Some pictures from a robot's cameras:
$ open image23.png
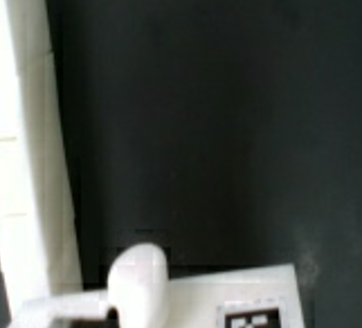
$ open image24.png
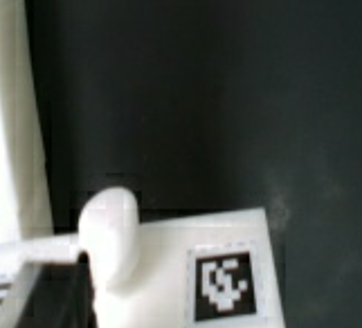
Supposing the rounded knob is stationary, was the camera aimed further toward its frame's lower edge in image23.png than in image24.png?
no
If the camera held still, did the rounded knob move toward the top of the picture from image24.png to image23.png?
no
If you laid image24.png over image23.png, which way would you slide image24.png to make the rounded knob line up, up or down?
down
